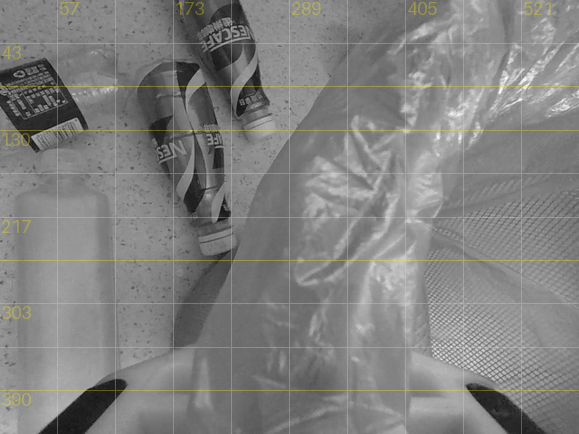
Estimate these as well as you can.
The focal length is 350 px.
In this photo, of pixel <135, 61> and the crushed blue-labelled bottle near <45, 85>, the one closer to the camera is the crushed blue-labelled bottle near <45, 85>.
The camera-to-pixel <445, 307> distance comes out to 275 mm.
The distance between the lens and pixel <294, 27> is 423 mm.
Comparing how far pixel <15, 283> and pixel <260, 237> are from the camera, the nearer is pixel <260, 237>.
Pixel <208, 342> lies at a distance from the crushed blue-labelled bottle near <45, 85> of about 261 mm.
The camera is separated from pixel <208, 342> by 62 mm.
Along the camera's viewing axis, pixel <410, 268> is 62 mm out.
